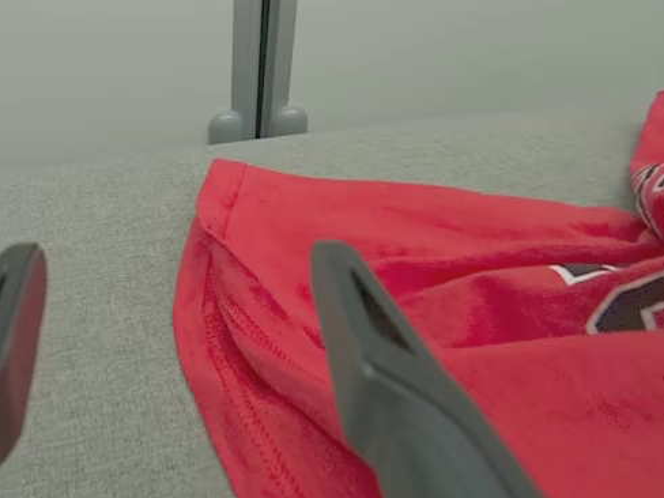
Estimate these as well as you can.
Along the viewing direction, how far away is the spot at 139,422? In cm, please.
about 20.5 centimeters
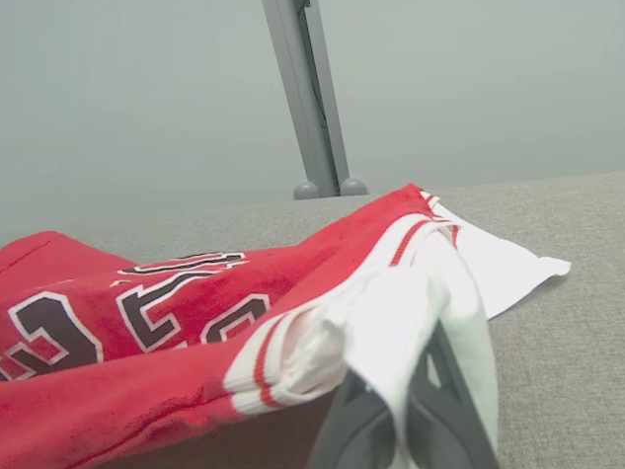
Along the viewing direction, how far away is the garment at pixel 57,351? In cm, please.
about 21.7 centimeters
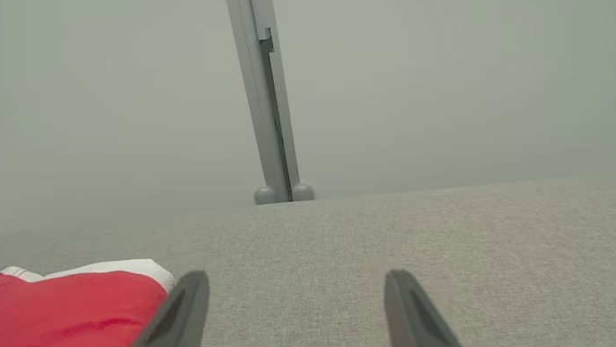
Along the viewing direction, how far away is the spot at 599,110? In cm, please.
about 71.6 centimeters
